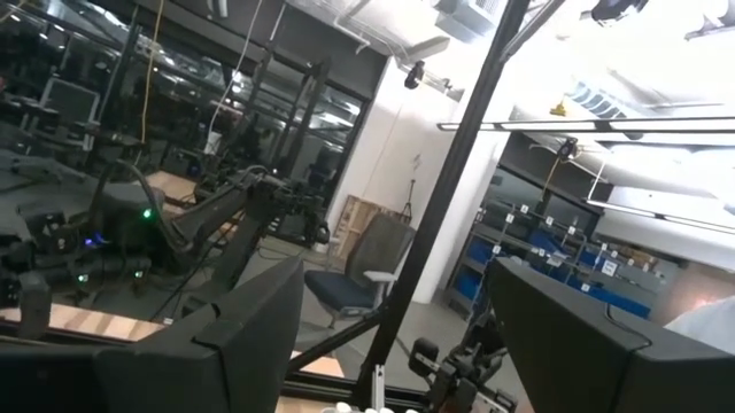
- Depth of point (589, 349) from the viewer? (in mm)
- Around 67 millimeters.
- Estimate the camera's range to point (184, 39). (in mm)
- 4071 millimeters or so.
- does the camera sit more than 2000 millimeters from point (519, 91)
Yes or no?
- yes
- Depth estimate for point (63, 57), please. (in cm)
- Its depth is about 371.5 centimeters.
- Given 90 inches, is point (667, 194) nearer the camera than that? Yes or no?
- no
